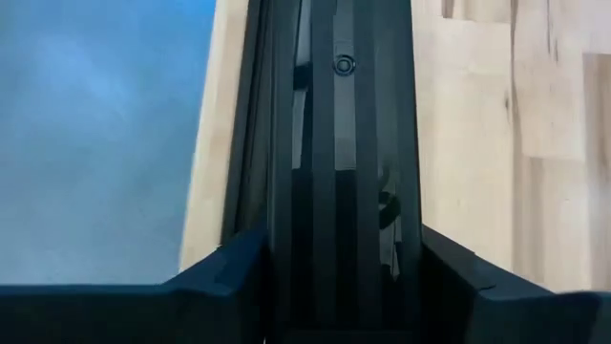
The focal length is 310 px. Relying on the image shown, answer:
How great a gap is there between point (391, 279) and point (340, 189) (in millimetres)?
24

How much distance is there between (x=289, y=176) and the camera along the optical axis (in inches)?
3.01

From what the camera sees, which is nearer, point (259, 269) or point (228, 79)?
point (259, 269)

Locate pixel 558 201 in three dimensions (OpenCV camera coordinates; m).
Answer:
(0.149, 0.016, 0.182)

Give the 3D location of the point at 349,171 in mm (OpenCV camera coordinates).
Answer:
(10, -1, 76)

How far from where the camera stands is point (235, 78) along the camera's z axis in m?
0.17

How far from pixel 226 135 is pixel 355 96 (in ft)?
0.33

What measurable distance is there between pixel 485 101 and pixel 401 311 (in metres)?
0.17

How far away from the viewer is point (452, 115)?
18.9 cm

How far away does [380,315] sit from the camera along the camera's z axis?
71 mm

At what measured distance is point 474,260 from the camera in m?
0.07

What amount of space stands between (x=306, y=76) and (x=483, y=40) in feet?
0.57

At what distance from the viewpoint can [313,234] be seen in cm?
7.3

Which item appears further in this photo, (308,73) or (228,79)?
(228,79)

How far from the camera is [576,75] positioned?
194 millimetres

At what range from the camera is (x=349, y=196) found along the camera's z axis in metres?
0.07
